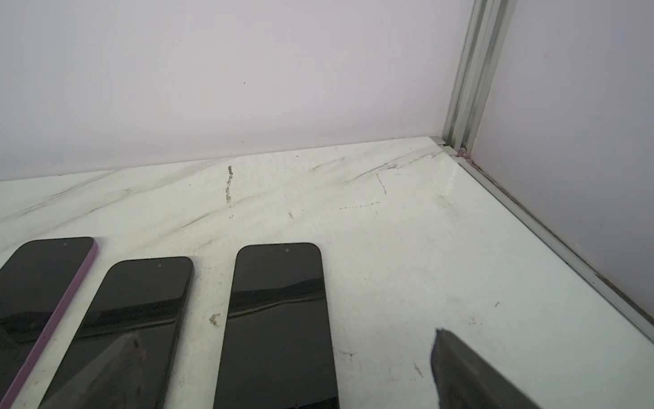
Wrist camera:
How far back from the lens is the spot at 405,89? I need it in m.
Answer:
0.433 metres
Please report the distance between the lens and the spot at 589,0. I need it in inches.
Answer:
11.8 inches
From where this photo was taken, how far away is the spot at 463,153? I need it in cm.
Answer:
47.5 centimetres
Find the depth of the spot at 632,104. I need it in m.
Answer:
0.288 metres
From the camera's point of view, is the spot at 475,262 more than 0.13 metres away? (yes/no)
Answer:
Yes
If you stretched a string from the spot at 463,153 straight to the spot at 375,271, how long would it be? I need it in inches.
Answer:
11.4 inches
